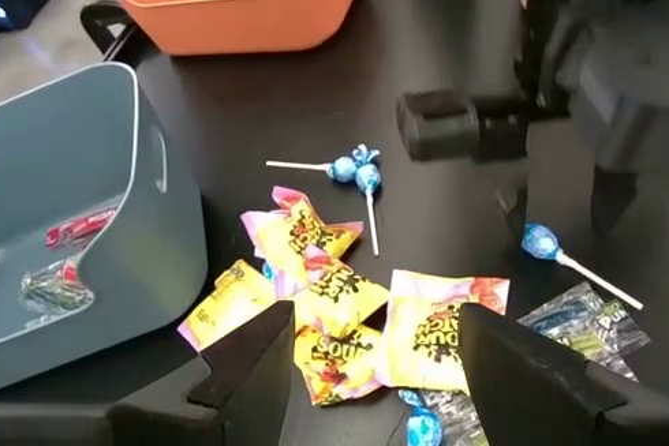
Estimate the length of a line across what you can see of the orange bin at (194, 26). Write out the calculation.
True size ≈ 22.9 cm
Opposite edges: (139, 27), (339, 27)
Size in the image = 339 − 139 = 200 px
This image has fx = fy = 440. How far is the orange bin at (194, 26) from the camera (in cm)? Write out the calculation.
Depth = focal length × true size ÷ size in the image = 440 × 22.9 ÷ 200 = 50.4 cm
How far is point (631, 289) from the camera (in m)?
0.265
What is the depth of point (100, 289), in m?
0.261
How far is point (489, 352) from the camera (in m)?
0.088
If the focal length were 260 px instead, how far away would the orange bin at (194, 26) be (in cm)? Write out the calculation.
Depth = focal length × true size ÷ size in the image = 260 × 22.9 ÷ 200 = 29.8 cm
